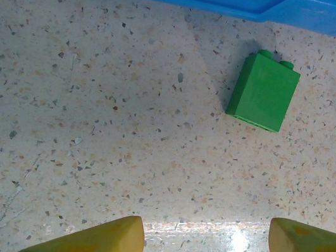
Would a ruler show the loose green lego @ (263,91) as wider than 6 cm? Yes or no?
no
